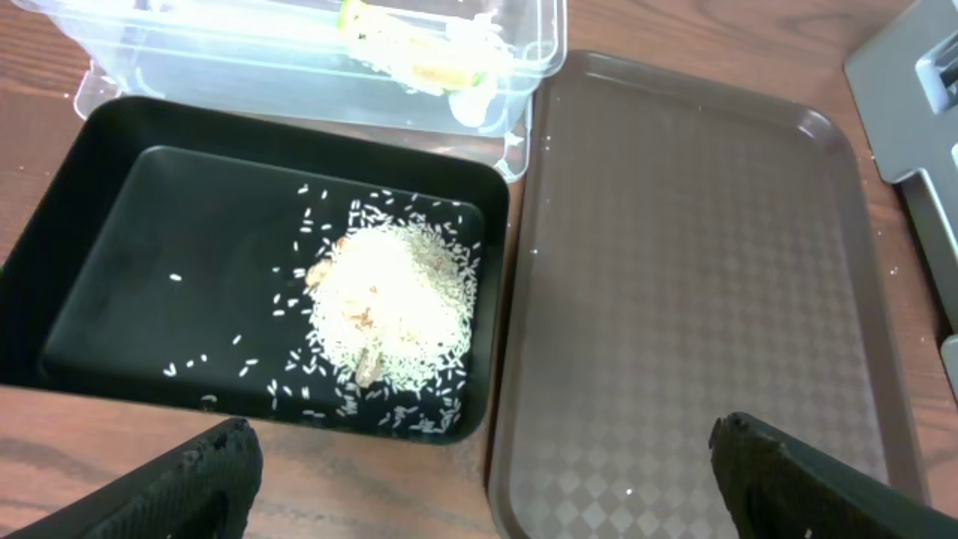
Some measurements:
Q: The brown tray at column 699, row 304 sideways from the fingers: how far? Round it. Don't use digits.
A: Right by six inches.
Q: What is the projected distance from the fingertips to the brown tray along the approach direction? Round it. Don't use digits.
A: Ten inches.
